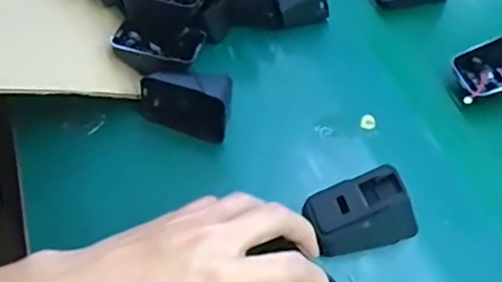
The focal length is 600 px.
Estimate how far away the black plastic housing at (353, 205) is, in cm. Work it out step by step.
Edge pixels: (316, 236), (410, 198)
Actual size ≈ 6.5 cm
Apparent size = sqrt((410 - 316)^2 + (236 - 198)^2) = 101 px
Distance = focal length * actual size / apparent size = 600 * 6.5 / 101 = 38.6 cm
